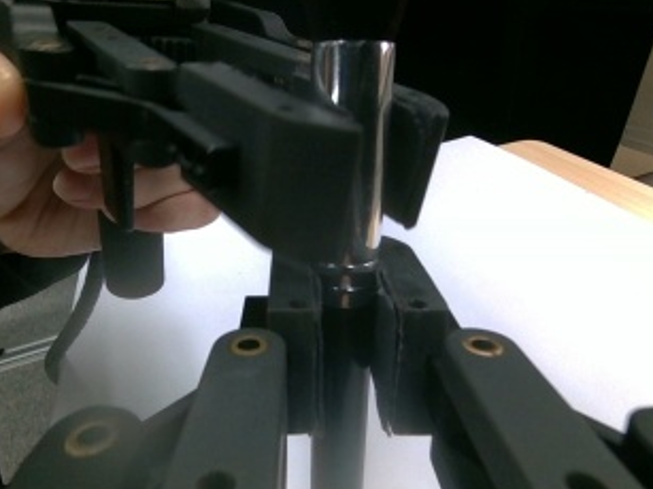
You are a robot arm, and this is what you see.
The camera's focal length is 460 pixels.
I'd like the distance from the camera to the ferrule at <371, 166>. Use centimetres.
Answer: Approximately 8.0 centimetres.
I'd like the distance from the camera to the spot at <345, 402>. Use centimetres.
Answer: Approximately 9.0 centimetres.
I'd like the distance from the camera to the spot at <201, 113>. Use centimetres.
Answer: Approximately 8.4 centimetres.
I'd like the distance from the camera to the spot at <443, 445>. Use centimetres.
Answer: Approximately 7.2 centimetres.
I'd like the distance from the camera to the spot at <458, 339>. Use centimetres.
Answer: Approximately 7.3 centimetres.
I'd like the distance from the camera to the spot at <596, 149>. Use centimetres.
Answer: Approximately 130.1 centimetres.
